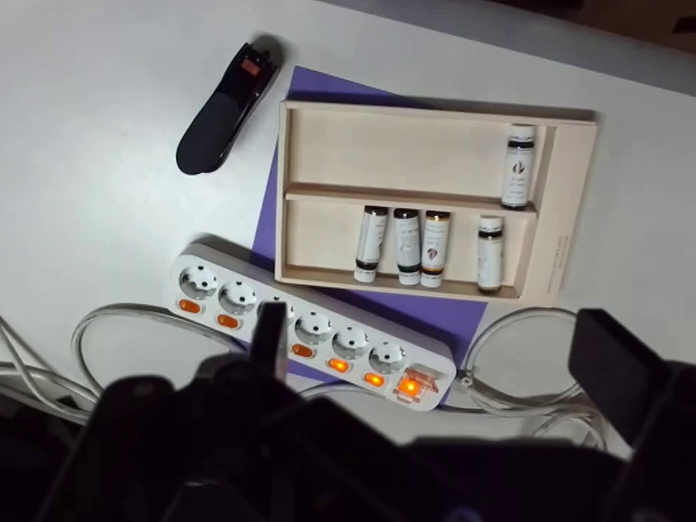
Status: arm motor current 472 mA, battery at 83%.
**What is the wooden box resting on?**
A purple sheet

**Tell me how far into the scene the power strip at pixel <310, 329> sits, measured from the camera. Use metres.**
0.564 m, roughly.

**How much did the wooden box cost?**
The photo can't show what the wooden box cost.

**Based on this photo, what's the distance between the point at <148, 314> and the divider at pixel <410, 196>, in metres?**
Just about 0.313 m.

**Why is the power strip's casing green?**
The power strip's casing is white, not green.

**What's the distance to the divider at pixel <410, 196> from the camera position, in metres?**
Estimated at 0.531 m.

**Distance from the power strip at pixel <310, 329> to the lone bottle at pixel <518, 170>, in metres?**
0.261 m or so.

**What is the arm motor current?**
472 mA

